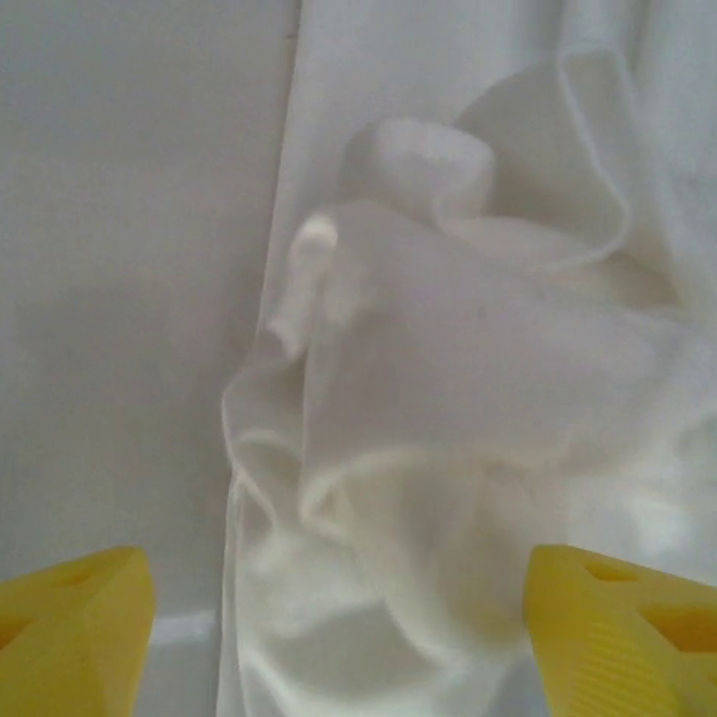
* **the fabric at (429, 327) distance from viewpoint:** 4.5 in
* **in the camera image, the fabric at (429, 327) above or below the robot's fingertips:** above
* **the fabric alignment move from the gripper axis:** 0.7 in to the right, 1.1 in up
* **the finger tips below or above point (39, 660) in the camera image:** above
